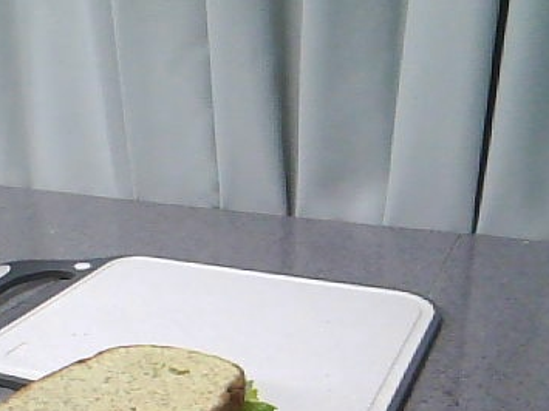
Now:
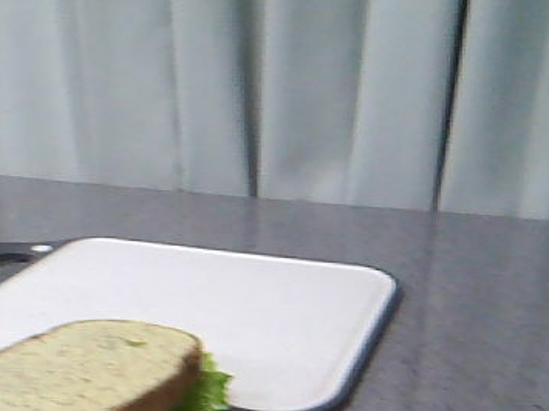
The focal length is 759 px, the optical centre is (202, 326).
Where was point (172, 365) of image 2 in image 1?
[217, 396]
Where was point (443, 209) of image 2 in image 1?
[481, 232]
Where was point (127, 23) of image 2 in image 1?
[170, 44]
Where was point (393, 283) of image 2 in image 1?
[432, 309]
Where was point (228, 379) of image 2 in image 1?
[272, 410]
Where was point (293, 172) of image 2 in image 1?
[329, 191]
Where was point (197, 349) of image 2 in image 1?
[240, 380]
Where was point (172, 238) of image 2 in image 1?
[211, 258]
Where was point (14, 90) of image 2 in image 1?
[56, 106]
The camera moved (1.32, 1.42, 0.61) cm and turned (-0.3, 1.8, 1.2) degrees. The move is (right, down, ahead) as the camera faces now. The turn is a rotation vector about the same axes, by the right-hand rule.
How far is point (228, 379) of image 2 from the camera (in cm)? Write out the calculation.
Match in image 1: (272, 410)
Lens distortion: small
Corrected for the turn = (272, 410) rotated by (0.3, -1.8, -1.2) degrees = (250, 405)
Parallax in y = 405 - 379 = 26 px
Pixels from centre = 405 - 326 = 79 px
Depth = (focal length * move down - pixels from centre * move ahead) / parallax = (759 * 1.42 - 79 * 0.61) / 26 = (1077.78 - 48.19) / 26 = 1029.59 / 26 = 39.6 cm
